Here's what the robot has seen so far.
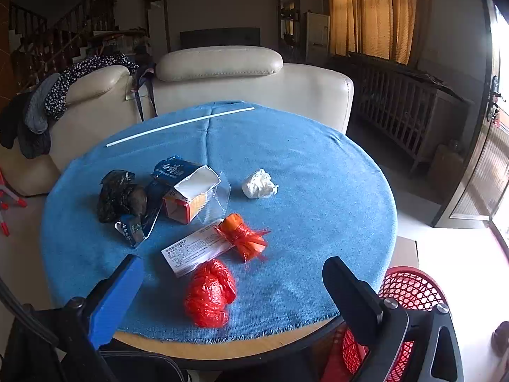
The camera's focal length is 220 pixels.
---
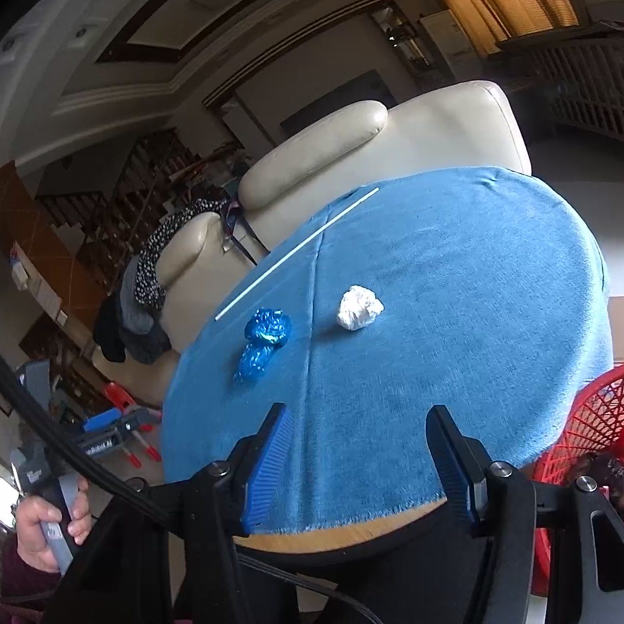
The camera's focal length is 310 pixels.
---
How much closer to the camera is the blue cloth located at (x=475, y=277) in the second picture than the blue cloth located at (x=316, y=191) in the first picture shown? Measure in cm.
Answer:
6.2 cm
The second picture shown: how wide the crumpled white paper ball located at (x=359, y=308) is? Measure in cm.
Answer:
approx. 4.9 cm
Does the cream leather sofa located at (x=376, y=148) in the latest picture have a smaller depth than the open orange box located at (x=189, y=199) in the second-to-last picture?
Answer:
no
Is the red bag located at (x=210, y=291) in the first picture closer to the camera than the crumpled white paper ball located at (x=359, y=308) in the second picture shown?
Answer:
yes
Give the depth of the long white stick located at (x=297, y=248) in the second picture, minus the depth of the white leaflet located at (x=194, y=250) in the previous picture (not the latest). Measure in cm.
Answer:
49.0 cm
